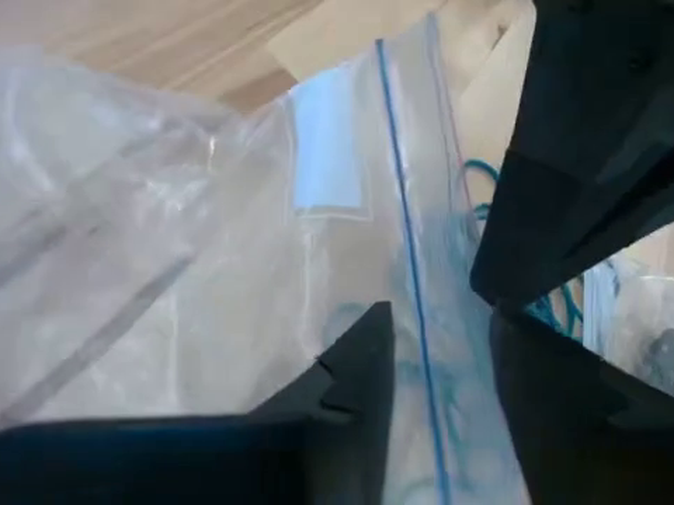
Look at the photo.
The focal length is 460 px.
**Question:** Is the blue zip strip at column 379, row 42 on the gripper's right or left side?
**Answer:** Left

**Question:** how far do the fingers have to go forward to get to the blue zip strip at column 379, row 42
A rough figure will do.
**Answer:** 0.18 m

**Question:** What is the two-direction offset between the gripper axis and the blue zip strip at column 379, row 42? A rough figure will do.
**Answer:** 0.02 m to the left, 0.08 m up

